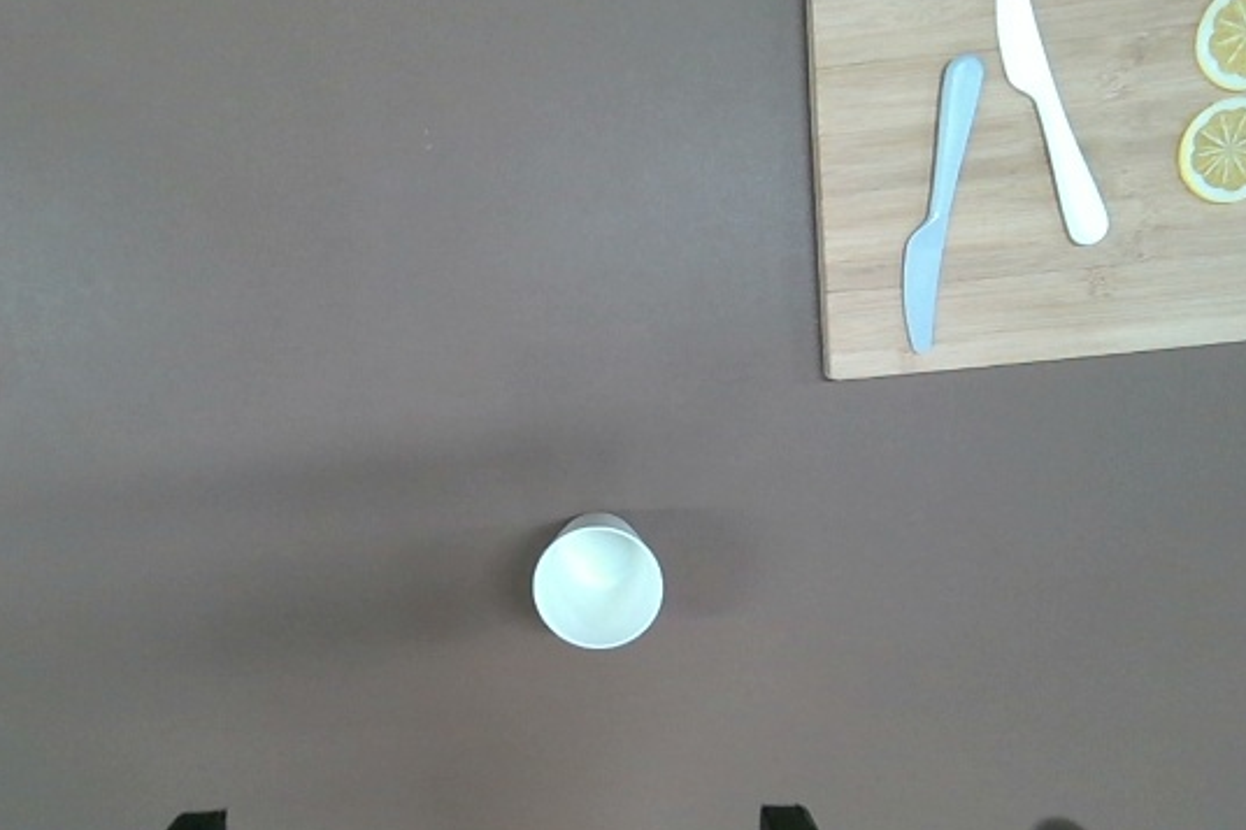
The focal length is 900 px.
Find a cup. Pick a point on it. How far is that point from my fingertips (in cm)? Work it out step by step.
Where the fingertips would meet: pixel (494, 821), depth ≈ 16.4 cm
Cup: pixel (598, 577), depth ≈ 56.3 cm
Forward = object depth - fingertip depth = 56.3 - 16.4 = 39.9 cm
Right of the fingertips ≈ 3.9 cm
Down from the fingertips ≈ -0.8 cm
Distance = √(forward² + right² + down²) = √(39.9² + 3.9² + (-0.8)²) = 40.1 cm
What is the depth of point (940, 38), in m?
0.530
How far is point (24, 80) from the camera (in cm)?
56.8
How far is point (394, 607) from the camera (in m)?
0.627
